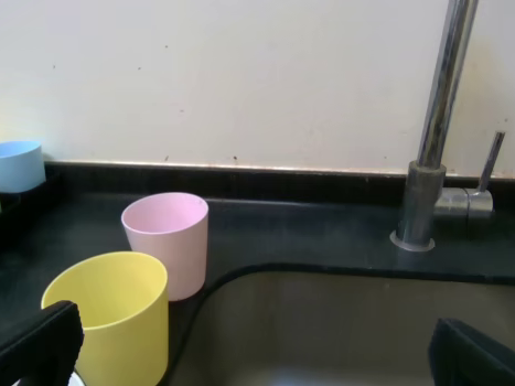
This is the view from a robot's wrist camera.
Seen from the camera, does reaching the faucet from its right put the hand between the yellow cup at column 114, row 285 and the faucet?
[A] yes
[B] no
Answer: B
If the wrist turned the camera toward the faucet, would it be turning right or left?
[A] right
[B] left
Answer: A
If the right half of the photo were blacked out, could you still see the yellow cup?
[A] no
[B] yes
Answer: B
